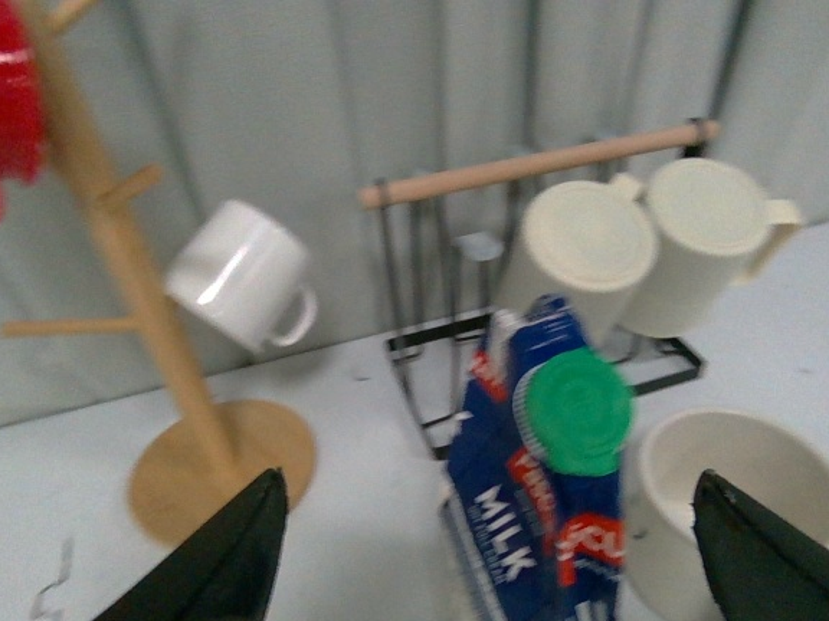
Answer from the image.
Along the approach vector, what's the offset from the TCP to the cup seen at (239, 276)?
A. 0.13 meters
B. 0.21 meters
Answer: B
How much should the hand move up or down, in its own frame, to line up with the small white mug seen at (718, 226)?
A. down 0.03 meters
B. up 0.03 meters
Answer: A
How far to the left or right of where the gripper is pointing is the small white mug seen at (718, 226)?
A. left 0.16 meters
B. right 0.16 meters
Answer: B
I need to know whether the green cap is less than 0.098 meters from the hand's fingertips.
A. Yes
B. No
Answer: A
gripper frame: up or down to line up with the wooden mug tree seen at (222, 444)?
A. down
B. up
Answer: A
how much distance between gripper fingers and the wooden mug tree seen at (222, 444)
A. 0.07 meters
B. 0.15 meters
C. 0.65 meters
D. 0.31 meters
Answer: D
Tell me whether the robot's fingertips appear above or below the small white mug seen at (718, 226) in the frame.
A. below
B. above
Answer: A
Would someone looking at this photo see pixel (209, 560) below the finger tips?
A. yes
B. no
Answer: A
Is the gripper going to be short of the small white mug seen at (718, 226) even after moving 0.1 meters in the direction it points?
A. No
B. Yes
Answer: B
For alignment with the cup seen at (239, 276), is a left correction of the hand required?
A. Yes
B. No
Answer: A
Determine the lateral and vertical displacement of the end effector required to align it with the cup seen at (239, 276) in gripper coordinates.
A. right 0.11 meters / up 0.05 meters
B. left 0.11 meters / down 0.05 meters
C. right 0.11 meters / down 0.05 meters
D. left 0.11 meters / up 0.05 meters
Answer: B
